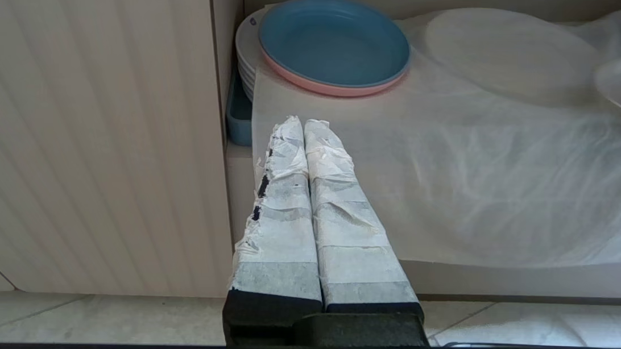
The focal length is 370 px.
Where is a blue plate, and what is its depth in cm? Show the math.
Location: (330, 40)
Opposite edges: (260, 26), (409, 57)
Apparent span = √((409 − 260)² + (57 − 26)²) = 152 px
Physical span ≈ 19.5 cm
Distance = focal length × physical span ÷ apparent span = 370 × 19.5 ÷ 152 = 47.5 cm
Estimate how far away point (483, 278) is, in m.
0.663
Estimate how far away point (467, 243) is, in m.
0.538
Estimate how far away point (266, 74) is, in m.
0.442
